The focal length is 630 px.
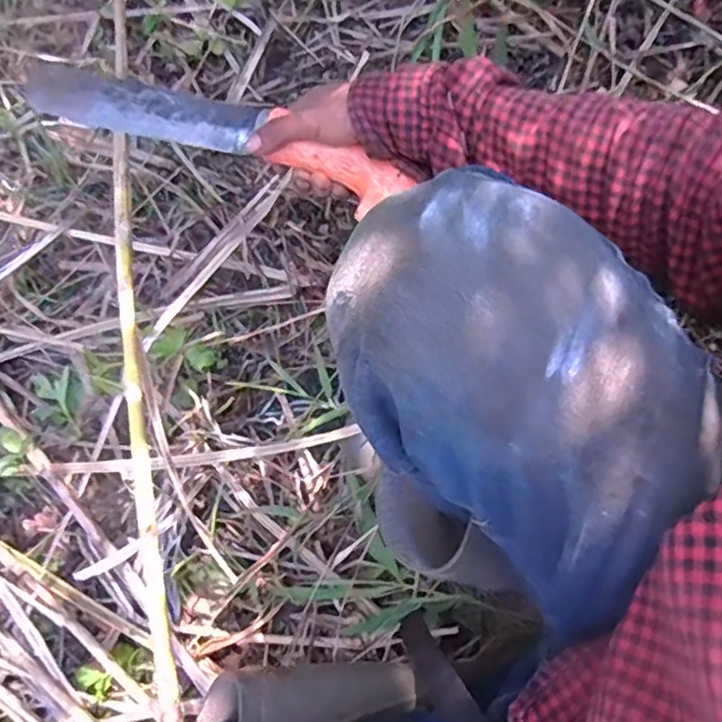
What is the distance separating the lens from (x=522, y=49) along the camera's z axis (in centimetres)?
73.5

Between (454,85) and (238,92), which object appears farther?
(238,92)

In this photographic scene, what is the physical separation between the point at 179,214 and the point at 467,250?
25.11 inches

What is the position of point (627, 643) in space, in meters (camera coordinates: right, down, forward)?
(0.111, 0.118, 0.263)

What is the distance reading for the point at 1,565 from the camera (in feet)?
2.144

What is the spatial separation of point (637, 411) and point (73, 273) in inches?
28.69

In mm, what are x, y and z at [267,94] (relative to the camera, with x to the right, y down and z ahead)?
(-114, -327, 772)

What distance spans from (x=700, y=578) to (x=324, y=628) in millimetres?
501

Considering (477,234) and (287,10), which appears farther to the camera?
(287,10)

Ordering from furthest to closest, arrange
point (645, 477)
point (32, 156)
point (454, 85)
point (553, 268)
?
point (32, 156), point (454, 85), point (645, 477), point (553, 268)

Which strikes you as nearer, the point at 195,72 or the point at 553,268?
the point at 553,268

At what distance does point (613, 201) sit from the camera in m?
0.359

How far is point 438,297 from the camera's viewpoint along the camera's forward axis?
0.664 feet

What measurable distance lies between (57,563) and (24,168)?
486 millimetres

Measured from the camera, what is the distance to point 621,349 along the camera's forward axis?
22.0 centimetres

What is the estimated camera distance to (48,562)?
687 millimetres

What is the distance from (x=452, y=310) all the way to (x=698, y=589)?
0.127 metres

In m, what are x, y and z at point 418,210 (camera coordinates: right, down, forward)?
(0.021, -0.054, 0.226)

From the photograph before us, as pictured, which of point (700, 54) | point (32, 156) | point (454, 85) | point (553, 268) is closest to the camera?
point (553, 268)

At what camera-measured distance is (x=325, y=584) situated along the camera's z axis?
60.7 cm

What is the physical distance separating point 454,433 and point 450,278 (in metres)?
0.058

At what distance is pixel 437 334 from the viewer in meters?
0.204

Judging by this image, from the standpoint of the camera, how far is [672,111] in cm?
33.9
